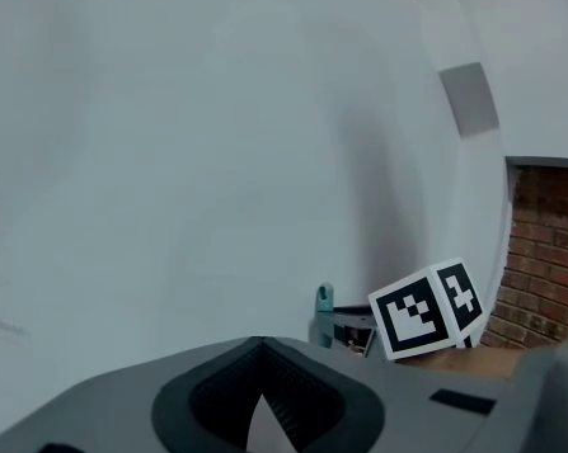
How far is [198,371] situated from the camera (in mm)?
55

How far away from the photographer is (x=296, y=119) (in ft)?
0.78

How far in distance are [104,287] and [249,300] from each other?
17.7cm

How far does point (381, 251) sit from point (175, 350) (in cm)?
37.6

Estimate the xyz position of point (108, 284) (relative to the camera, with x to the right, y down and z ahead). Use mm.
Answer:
(-192, 62, 154)

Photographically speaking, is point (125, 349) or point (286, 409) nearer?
point (286, 409)

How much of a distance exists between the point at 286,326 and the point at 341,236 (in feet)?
0.53

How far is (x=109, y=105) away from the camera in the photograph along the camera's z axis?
0.14m

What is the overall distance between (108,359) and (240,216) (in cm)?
26.1

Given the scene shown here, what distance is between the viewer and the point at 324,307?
274 mm

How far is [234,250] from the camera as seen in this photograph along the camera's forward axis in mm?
219

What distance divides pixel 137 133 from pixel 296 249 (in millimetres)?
234

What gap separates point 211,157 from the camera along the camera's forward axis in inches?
7.71

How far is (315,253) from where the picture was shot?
10.81 inches

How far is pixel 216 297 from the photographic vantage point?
0.702ft

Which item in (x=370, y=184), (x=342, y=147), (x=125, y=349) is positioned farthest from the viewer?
(x=370, y=184)

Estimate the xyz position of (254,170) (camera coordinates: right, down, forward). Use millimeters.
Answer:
(-33, -66, 221)

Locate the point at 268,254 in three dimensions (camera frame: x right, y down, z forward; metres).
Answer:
(-0.019, 0.035, 0.241)

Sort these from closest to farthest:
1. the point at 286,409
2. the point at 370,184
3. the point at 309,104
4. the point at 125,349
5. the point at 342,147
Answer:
the point at 286,409, the point at 125,349, the point at 309,104, the point at 342,147, the point at 370,184

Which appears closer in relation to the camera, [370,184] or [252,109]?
[252,109]

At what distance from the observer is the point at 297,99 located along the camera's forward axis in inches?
9.29

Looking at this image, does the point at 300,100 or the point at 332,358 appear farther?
the point at 300,100

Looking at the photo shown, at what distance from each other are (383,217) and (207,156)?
305 millimetres
